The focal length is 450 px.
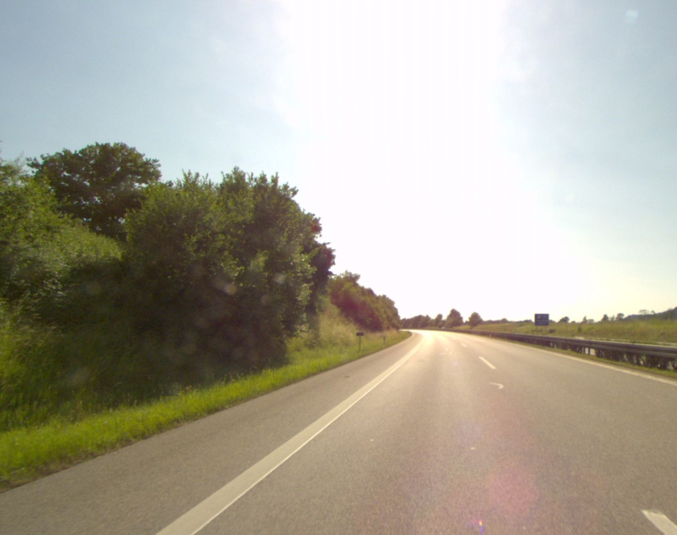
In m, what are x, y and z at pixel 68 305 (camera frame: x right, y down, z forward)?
(-7.09, 1.18, 14.64)

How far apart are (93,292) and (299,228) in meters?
9.98

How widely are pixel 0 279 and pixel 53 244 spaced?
4.84 m

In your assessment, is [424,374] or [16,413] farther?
[424,374]

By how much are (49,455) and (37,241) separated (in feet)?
30.9

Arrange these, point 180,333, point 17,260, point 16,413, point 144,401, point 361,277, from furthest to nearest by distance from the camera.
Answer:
1. point 361,277
2. point 180,333
3. point 17,260
4. point 144,401
5. point 16,413

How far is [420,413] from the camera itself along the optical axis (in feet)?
27.0

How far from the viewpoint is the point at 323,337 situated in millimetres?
33988

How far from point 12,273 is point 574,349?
21654 millimetres

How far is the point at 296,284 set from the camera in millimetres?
24851

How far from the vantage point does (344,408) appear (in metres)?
9.60

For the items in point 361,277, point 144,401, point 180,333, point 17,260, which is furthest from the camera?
point 361,277

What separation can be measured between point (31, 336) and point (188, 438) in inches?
267

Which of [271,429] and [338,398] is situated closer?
[271,429]

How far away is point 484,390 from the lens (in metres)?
10.3

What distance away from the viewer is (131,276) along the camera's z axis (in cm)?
1675

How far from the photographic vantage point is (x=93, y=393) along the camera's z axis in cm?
1232

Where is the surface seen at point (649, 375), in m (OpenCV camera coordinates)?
(8.71, 2.94, 10.73)

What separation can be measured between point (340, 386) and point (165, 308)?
7.41m

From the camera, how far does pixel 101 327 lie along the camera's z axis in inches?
600

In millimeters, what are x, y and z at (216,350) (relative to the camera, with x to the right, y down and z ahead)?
(-4412, 3265, 18693)

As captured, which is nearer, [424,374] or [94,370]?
[94,370]

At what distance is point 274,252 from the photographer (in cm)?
2125
